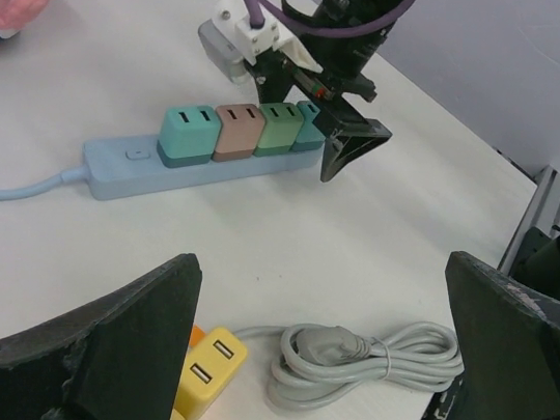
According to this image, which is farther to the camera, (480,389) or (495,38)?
(495,38)

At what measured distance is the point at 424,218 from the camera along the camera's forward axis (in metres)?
0.50

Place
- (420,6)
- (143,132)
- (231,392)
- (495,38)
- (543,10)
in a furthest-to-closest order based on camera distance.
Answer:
(420,6) → (495,38) → (543,10) → (143,132) → (231,392)

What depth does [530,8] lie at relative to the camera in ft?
2.04

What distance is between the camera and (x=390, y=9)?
12.54 inches

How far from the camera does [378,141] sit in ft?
1.27

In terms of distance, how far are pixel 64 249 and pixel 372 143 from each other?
255 millimetres

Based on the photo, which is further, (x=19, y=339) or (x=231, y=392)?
(x=231, y=392)

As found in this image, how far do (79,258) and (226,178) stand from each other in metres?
0.14

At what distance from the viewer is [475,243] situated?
19.97 inches

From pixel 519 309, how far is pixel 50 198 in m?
0.35

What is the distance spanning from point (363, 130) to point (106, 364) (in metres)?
0.29

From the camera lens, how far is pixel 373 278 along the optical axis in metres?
0.42

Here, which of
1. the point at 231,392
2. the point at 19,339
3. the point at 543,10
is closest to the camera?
the point at 19,339

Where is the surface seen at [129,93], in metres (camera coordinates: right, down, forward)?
(-0.147, -0.115, 0.458)

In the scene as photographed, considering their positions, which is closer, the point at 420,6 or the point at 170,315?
the point at 170,315

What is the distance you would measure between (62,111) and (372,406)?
361 mm

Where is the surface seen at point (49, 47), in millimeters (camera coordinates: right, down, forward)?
(-222, -158, 457)

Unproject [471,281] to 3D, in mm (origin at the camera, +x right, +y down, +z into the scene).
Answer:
(53, 20, 119)

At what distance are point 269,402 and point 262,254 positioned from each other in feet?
0.40

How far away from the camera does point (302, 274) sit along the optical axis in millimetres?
394

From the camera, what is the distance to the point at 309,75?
1.054ft

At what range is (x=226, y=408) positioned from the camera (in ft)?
1.00
